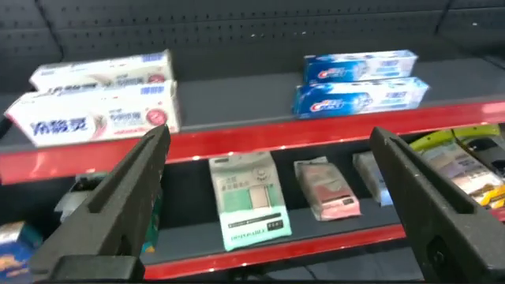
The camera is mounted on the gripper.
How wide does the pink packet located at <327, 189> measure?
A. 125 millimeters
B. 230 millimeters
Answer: A. 125 millimeters
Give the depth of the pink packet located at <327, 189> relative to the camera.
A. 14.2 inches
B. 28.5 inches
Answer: B. 28.5 inches
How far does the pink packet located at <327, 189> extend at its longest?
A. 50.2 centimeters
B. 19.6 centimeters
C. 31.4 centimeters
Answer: B. 19.6 centimeters
